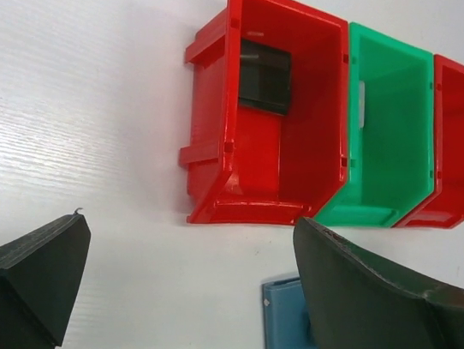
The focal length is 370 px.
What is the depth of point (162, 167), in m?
0.314
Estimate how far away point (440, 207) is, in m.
0.433
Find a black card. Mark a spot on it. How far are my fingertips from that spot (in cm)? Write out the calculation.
Where the fingertips would meet: at (189, 223), depth ≈ 14.9 cm
Black card: at (264, 75), depth ≈ 34.5 cm
Ahead = object depth − fingertip depth = 34.5 − 14.9 = 19.6 cm
Right of the fingertips ≈ 6.3 cm
Down from the fingertips ≈ -11.5 cm
Straight-line distance = √(ahead² + right² + down²) = √(19.6² + 6.3² + (-11.5)²) = 23.6 cm
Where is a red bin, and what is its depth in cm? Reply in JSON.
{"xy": [217, 156], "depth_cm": 26.3}
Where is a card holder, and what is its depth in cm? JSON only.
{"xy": [282, 323], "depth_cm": 35.0}
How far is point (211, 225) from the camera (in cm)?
33.4
